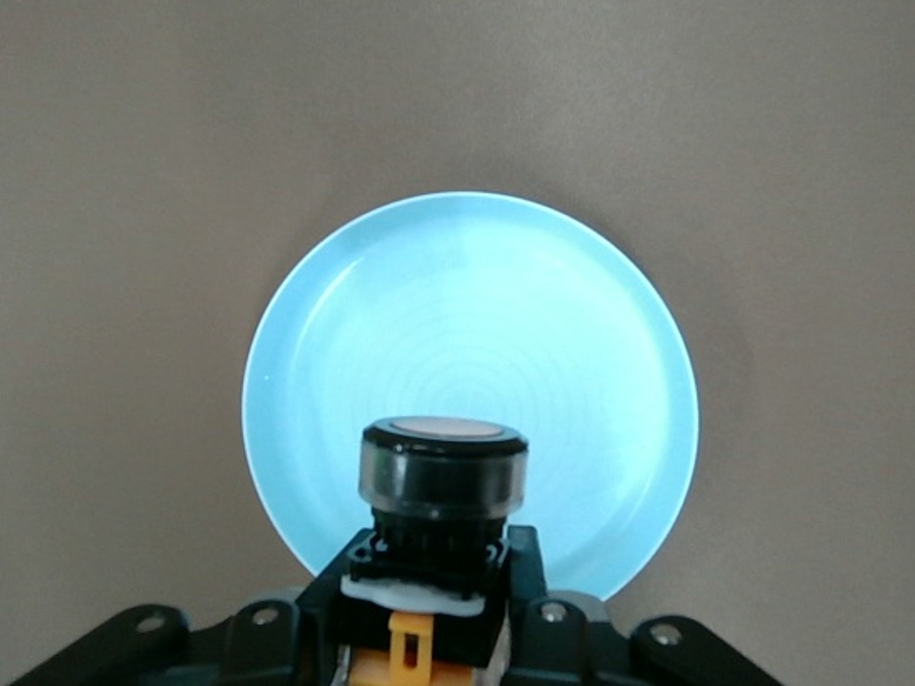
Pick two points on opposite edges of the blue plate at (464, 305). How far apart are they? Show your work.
Real size ≈ 18.2 cm
Opposite edges: (246, 369), (696, 408)
Size in pixels = √((696 − 246)² + (408 − 369)²) = 452 px
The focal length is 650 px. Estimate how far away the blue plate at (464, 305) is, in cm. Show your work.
Distance = focal length × real size ÷ size in pixels = 650 × 18.2 ÷ 452 = 26.2 cm
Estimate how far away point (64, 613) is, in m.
0.310
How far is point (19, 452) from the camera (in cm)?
30.2
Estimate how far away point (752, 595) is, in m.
0.279
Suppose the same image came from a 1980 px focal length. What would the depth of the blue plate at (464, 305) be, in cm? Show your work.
Distance = focal length × real size ÷ size in pixels = 1980 × 18.2 ÷ 452 = 79.7 cm
